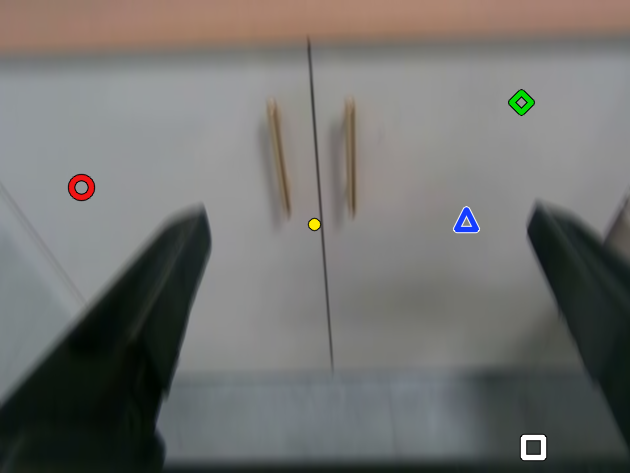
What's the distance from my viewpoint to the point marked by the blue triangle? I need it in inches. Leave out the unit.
22.1
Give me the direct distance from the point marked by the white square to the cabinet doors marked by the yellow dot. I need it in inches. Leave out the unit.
26.4
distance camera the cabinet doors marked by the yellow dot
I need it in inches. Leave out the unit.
22.4
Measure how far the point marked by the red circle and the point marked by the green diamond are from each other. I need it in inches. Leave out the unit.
20.0
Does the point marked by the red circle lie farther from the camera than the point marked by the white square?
no
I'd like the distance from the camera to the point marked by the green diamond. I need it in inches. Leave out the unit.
17.5
